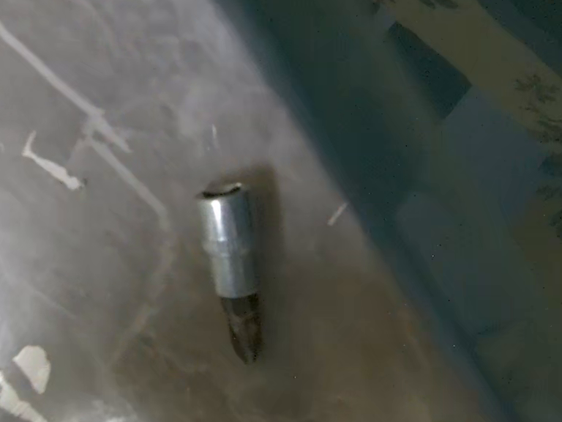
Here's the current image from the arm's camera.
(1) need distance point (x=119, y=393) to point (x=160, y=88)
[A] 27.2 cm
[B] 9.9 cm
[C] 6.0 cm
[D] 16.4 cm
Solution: C
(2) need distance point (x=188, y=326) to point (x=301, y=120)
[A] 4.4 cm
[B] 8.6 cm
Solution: A
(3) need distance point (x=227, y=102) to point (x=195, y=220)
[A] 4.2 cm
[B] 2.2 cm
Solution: B
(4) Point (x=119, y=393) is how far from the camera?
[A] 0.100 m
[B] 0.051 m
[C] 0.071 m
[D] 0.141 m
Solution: A
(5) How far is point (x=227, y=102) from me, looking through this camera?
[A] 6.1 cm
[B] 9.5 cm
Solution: B
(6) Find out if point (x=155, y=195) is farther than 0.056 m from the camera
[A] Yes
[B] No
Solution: A
